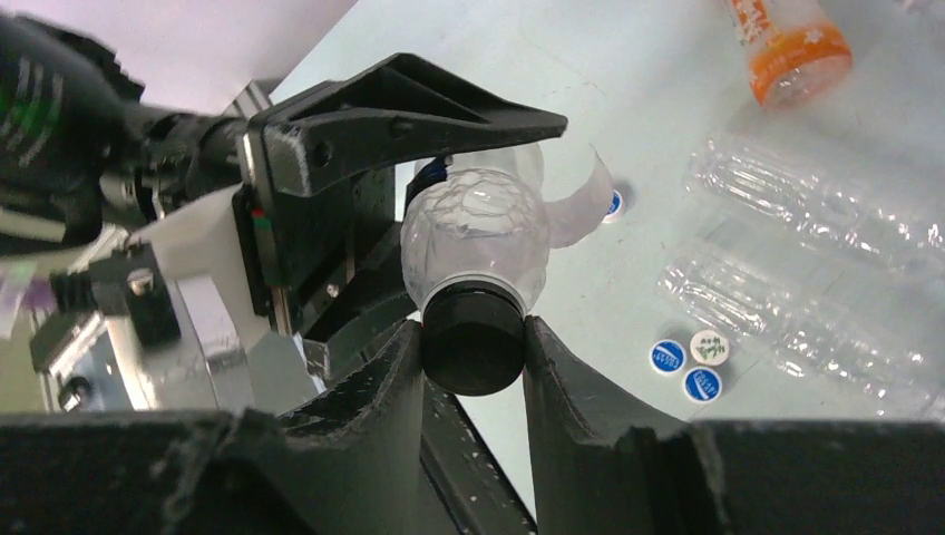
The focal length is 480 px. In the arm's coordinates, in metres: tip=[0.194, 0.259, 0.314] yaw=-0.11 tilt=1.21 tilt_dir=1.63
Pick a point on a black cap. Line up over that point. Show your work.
Black cap: at (474, 339)
Going straight down, the gripper lands at: (474, 325)
Error right in the image ≈ 0.010 m
Error up in the image ≈ -0.007 m
Image right, in the arm's axes = (cos(yaw), sin(yaw)) = (cos(-0.11), sin(-0.11)) = (0.994, -0.110)
Image up, in the arm's axes = (-sin(yaw), cos(yaw)) = (0.110, 0.994)
Move = error right × image right + error up × image up = 0.010 × (0.994, -0.110) + (-0.007) × (0.110, 0.994) = (0.009, -0.008) m
Target = tip + move = (0.194, 0.259) + (0.009, -0.008) = (0.203, 0.251) m
Distance to move = √(0.009² + (-0.008)²) = 0.012 m
Lined up already (within 0.02 m)? 0.012 < 0.02, so yes
